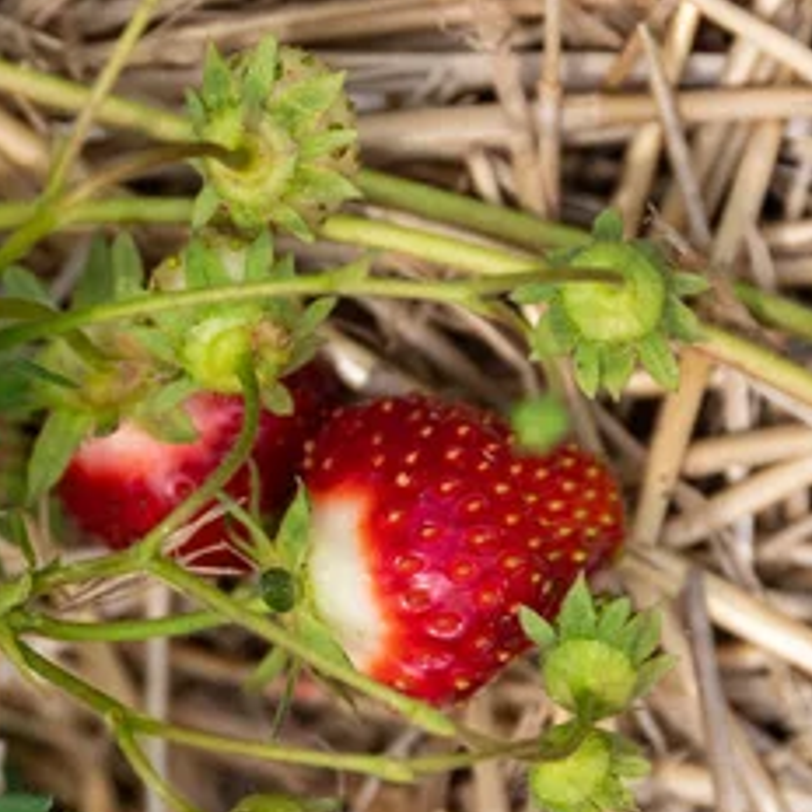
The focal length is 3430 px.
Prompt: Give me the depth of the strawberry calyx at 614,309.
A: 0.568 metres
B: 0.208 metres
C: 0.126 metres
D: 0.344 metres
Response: D: 0.344 metres

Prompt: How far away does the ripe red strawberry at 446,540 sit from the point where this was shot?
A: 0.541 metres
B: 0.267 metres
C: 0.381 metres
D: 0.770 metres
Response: C: 0.381 metres

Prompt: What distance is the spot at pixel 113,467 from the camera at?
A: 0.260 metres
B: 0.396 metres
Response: B: 0.396 metres

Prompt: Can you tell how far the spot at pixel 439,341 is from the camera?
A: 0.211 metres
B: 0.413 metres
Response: B: 0.413 metres

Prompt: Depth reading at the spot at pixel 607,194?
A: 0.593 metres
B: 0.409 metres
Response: B: 0.409 metres

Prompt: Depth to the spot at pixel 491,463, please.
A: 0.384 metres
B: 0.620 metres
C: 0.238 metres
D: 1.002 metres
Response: A: 0.384 metres

